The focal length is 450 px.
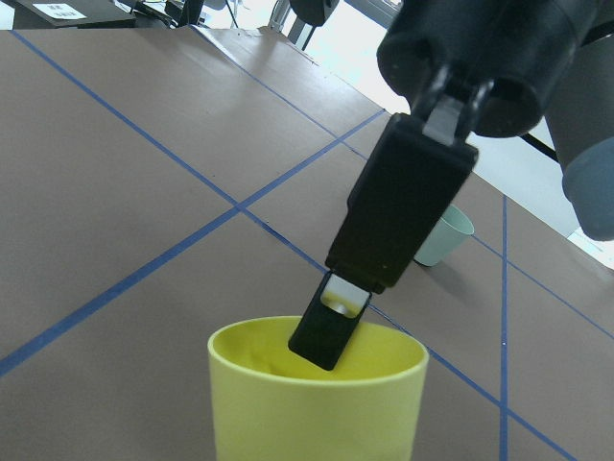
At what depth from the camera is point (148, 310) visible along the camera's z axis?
1.261ft

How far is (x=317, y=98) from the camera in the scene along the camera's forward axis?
39.65 inches

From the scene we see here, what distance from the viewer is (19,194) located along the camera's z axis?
1.334 feet

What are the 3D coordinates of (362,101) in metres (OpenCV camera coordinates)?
(0.145, -0.346, 1.176)

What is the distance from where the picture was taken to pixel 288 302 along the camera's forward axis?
0.478 meters

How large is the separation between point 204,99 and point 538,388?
2.149 feet

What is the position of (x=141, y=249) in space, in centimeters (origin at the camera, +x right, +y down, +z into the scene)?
(-16.0, 1.6, 43.1)

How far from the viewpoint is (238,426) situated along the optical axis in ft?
0.446

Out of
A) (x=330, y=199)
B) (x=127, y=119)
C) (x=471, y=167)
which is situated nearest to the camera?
(x=471, y=167)

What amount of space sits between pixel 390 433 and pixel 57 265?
1.102 feet

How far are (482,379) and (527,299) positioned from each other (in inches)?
11.84

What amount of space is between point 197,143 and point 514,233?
740mm

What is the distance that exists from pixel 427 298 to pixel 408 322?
0.080m

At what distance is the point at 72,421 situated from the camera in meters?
0.293

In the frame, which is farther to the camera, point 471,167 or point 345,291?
point 345,291

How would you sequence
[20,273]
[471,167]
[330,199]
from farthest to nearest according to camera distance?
1. [330,199]
2. [20,273]
3. [471,167]

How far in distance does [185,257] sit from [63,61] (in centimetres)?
36.2

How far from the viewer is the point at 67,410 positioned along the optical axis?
0.974 ft

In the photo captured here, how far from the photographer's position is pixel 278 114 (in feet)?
2.726

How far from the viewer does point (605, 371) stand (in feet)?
2.415

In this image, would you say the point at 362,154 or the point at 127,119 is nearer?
the point at 127,119

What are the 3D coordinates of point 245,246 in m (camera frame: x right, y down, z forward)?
(-0.071, 0.016, 0.510)

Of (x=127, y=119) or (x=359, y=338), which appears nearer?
(x=359, y=338)
